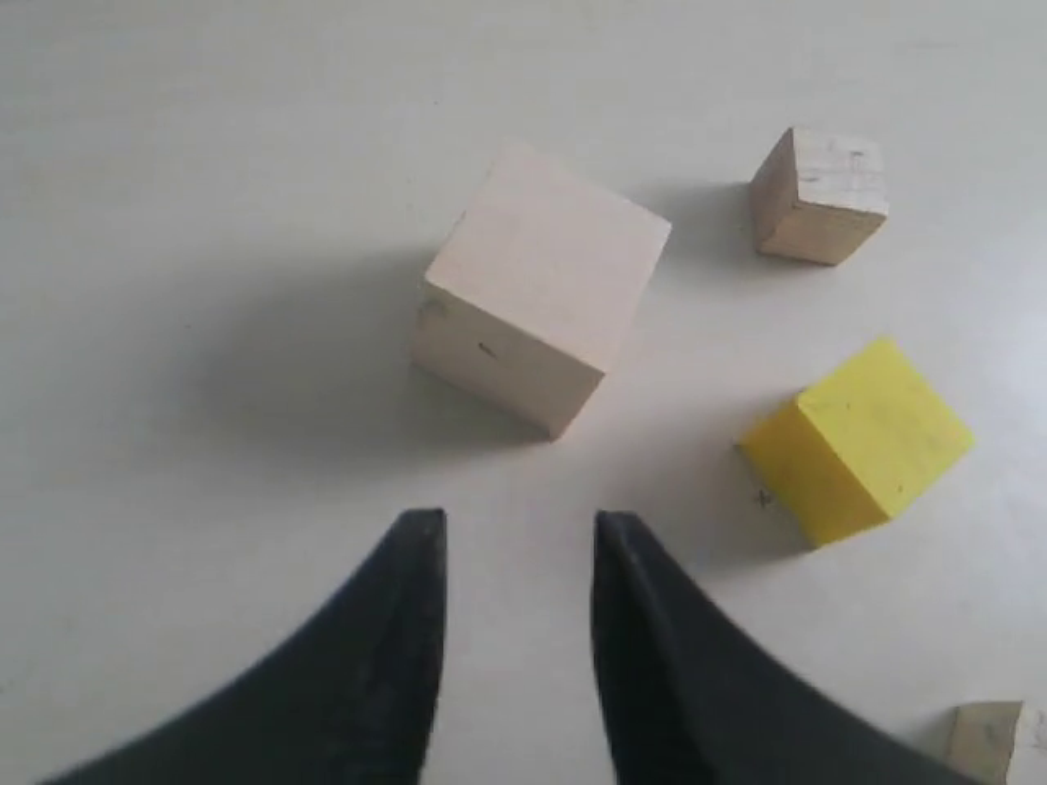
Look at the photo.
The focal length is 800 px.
Input: Loading items starting from the right side of the image, is the plywood cube at (535, 282) loaded before or after the smallest pale cube at (998, 744)?
Output: after
Input: The smallest pale cube at (998, 744) sits toward which compass direction, west or east, if this photo was taken with the camera level and looking north?
Output: east
Input: Asked which side of the plywood cube at (535, 282) the yellow cube at (867, 437) is on, which answer would be the truth, right or left?
Output: right
Input: If the image were displayed upside down on a monitor, which of the yellow cube at (867, 437) or the smallest pale cube at (998, 744) would a viewer see further up the screen?
Output: the smallest pale cube
